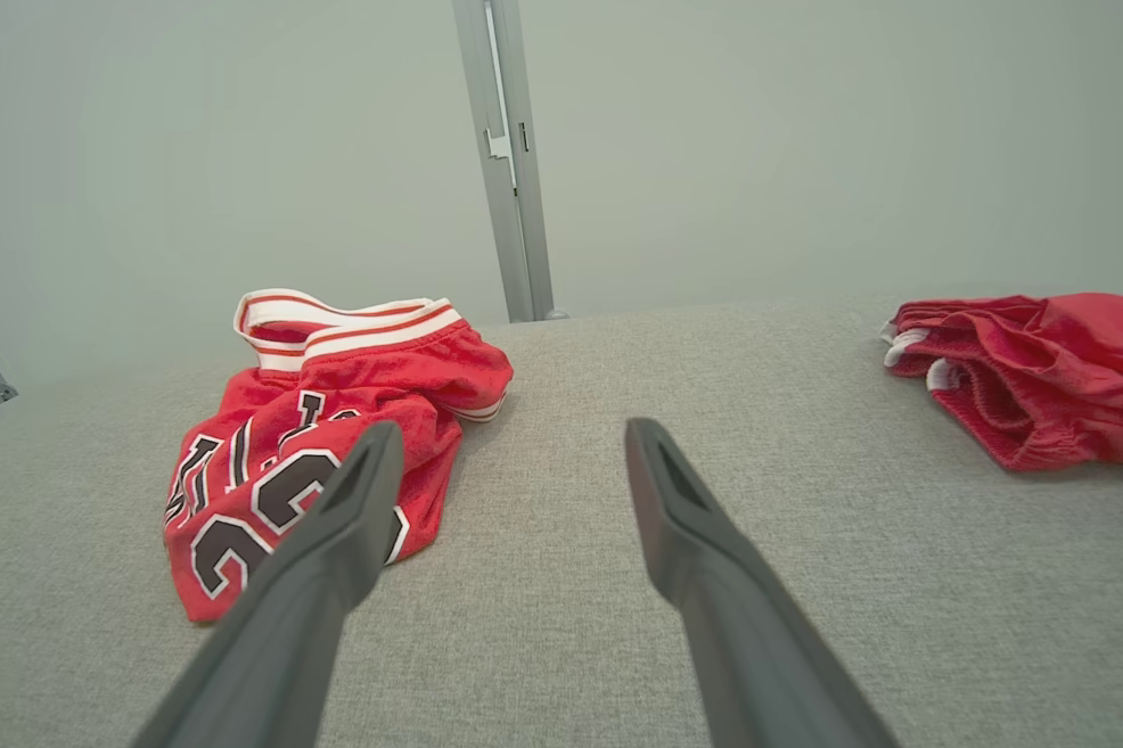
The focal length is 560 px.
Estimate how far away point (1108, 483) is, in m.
0.240
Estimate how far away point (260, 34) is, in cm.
71.1
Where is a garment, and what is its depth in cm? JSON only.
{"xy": [1078, 375], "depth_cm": 22.2}
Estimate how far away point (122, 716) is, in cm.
23.1
